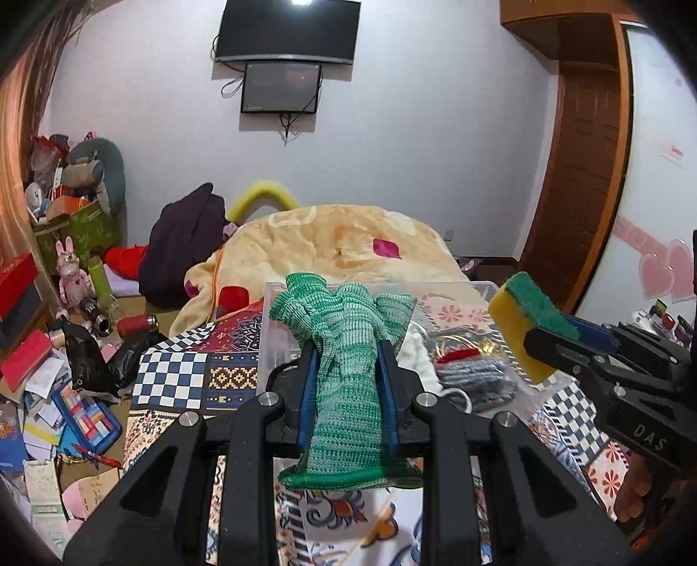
viewer distance to the spot at pixel [326, 265]	0.7 m
the spot at pixel [464, 267] range from camera	1.5 m
the spot at pixel [228, 229] depth from viewpoint	0.8 m
the spot at pixel [324, 114] compared to the spot at pixel [446, 196], nearer	The spot at pixel [324, 114]
